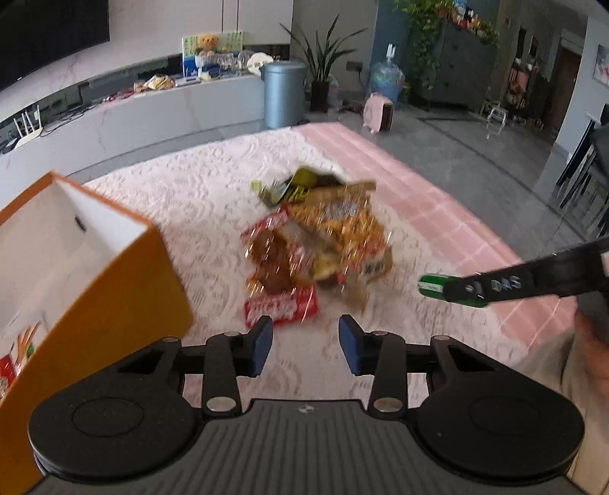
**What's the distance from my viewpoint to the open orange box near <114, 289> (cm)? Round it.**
14

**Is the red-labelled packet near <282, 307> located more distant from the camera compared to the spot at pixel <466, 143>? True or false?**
False.

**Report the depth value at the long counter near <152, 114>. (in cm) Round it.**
127

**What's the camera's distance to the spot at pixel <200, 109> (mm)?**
1400

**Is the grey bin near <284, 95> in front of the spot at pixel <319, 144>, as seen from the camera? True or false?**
False.

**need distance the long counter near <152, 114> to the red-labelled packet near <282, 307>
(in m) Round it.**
1.54

